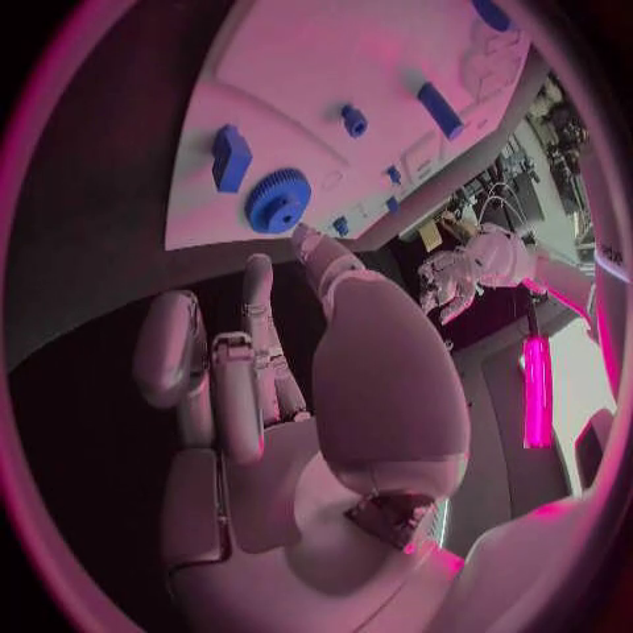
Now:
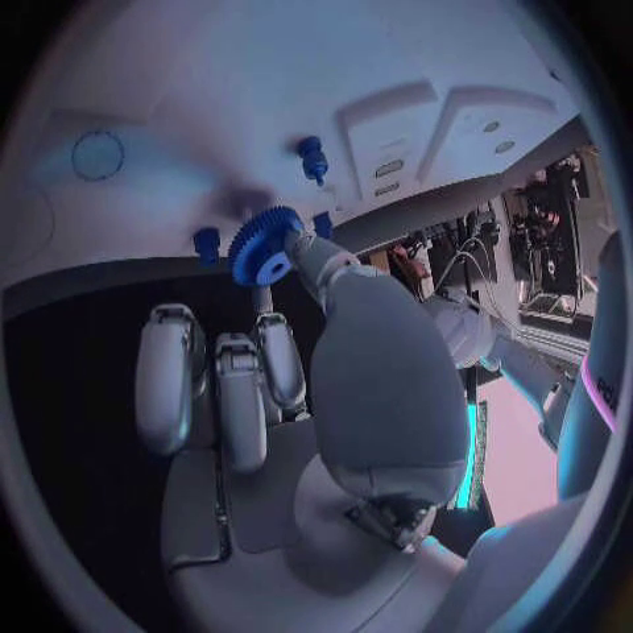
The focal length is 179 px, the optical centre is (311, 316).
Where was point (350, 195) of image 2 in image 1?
[405, 183]
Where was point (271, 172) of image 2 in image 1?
[376, 182]
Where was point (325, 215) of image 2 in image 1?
[392, 198]
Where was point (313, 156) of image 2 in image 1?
[395, 173]
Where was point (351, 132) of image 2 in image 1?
[406, 159]
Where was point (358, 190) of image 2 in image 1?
[409, 179]
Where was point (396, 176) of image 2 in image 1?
[428, 166]
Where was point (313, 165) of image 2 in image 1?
[396, 177]
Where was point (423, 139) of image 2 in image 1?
[437, 145]
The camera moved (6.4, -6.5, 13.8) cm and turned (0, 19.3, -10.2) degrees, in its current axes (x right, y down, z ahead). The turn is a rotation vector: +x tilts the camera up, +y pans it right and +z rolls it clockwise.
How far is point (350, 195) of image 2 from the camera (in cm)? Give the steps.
Same point in image 1: (405, 183)
Lens distortion: too large to triangulate
Depth by eye ≈ 16.1 cm
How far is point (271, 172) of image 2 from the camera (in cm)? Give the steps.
Same point in image 1: (376, 182)
Lens distortion: too large to triangulate
Depth by eye ≈ 9.4 cm
